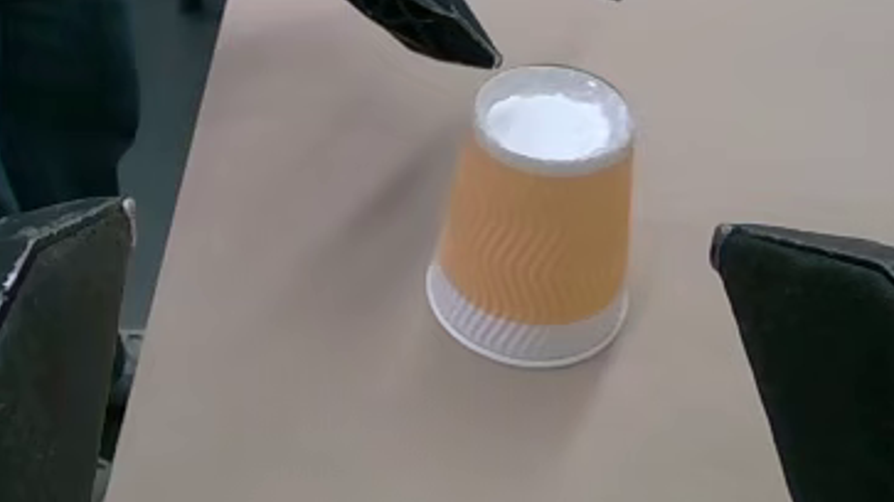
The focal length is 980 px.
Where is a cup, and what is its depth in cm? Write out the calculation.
Position in the image: (528, 279)
Edges: (523, 365), (537, 67)
Span in pixels = √((537 − 523)² + (365 − 67)²) = 298 px
Real span ≈ 10.1 cm
Depth = focal length × real span / span in pixels = 980 × 10.1 / 298 = 33.2 cm
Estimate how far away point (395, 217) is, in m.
0.390
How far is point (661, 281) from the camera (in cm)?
36.5
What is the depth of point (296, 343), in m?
0.344
